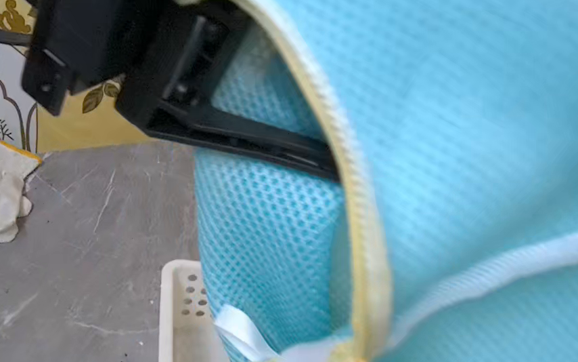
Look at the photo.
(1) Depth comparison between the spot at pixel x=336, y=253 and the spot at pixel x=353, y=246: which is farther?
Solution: For the spot at pixel x=336, y=253 versus the spot at pixel x=353, y=246, the deeper object is the spot at pixel x=336, y=253.
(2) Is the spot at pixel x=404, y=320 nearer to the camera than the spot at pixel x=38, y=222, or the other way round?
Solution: In this photo, of the spot at pixel x=38, y=222 and the spot at pixel x=404, y=320, the one closer to the camera is the spot at pixel x=404, y=320.
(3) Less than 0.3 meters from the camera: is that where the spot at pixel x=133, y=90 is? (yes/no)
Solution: Yes
